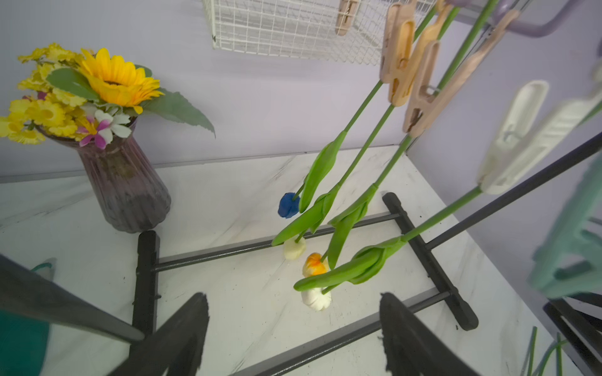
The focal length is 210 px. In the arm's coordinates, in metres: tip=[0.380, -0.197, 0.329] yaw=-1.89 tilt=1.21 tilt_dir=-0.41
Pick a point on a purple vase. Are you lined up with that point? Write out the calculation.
Purple vase: at (125, 191)
Where the gripper would land if lowered straight down: (246, 361)
Offset right in the image ≈ -0.218 m
Offset up in the image ≈ 0.182 m
Image right, in the arm's axes = (cos(yaw), sin(yaw)) = (cos(-1.89), sin(-1.89)) = (-0.314, -0.949)
Image up, in the arm's axes = (-sin(yaw), cos(yaw)) = (0.949, -0.314)
Move = offset right × image right + offset up × image up = -0.218 × (-0.314, -0.949) + 0.182 × (0.949, -0.314) = (0.241, 0.150) m
Target = tip + move = (0.380, -0.197) + (0.241, 0.150) = (0.621, -0.047) m
Distance to move = √(0.241² + 0.150²) = 0.284 m
Lined up (within 0.02 m)? 0.284 ≥ 0.02, so no
